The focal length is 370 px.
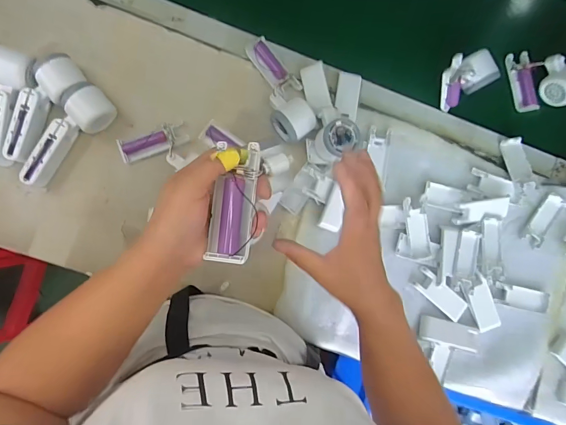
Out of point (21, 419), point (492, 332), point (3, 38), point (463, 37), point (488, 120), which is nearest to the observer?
point (21, 419)

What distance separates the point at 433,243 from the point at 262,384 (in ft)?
1.497

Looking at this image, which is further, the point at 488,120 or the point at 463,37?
the point at 463,37

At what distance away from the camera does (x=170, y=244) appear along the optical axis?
295 mm

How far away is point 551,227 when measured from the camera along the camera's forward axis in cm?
66.0

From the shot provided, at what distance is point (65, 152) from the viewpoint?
1.790 ft

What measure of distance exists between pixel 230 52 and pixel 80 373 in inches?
19.56

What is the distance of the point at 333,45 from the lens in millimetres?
1048

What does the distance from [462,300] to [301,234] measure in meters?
0.295

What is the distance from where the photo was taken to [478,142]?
0.660 metres

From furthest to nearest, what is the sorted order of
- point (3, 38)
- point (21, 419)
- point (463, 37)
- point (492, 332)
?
1. point (463, 37)
2. point (492, 332)
3. point (3, 38)
4. point (21, 419)

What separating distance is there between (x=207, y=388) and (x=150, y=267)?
0.351 ft

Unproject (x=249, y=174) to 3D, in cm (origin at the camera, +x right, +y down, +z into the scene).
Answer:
(-2.9, -3.3, 31.7)

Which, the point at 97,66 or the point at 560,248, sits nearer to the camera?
the point at 97,66

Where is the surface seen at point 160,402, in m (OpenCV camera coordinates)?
(-0.078, 0.119, 0.228)

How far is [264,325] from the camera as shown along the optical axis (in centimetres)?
45.5

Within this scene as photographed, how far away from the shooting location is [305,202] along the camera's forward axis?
23.15 inches

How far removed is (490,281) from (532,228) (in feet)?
0.411

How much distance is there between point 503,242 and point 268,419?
22.15 inches

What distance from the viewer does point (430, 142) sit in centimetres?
61.2

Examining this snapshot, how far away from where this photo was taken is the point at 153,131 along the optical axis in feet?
1.858

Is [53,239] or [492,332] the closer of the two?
[53,239]

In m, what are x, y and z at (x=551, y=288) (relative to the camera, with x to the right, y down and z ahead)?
(0.471, 0.134, 0.656)
